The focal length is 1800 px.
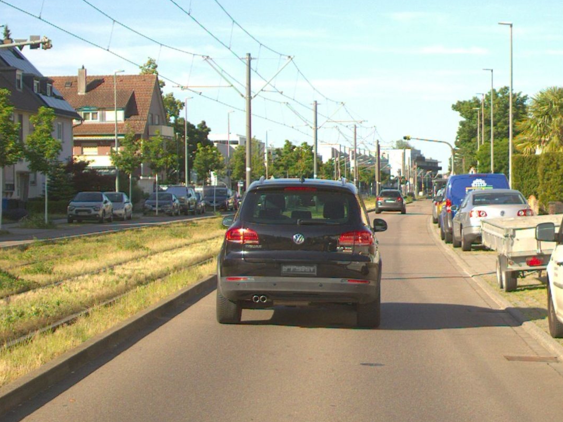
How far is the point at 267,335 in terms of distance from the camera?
1919cm

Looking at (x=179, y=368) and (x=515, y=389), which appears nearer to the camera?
(x=515, y=389)

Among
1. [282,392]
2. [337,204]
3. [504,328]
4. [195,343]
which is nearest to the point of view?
[282,392]

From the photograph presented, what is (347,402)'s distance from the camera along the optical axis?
13.5 m

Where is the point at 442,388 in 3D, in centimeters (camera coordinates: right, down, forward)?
(130, 143, 1461)

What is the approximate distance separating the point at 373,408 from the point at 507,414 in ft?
3.21

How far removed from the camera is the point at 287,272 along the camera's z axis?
1897 cm

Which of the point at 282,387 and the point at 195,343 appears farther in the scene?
the point at 195,343

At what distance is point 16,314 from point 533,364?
6.72m

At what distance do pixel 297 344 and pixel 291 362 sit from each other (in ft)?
5.83

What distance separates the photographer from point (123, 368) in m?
15.6

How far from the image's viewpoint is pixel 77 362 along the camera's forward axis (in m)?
15.1

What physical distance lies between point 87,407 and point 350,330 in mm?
7646

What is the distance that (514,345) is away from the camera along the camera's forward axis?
18657 millimetres

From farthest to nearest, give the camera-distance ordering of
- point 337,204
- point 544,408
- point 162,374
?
point 337,204
point 162,374
point 544,408

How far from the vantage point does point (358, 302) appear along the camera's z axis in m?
19.3

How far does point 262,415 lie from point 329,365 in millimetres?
3664

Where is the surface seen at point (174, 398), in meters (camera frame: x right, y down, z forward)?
(-0.80, 1.39, 13.57)

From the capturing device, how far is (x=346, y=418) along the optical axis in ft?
40.8

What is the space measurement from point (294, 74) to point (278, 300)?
57.5 metres

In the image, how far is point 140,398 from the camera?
44.3 feet

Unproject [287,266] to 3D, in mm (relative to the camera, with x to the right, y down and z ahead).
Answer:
(67, 585, 19117)

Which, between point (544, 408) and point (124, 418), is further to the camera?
point (544, 408)
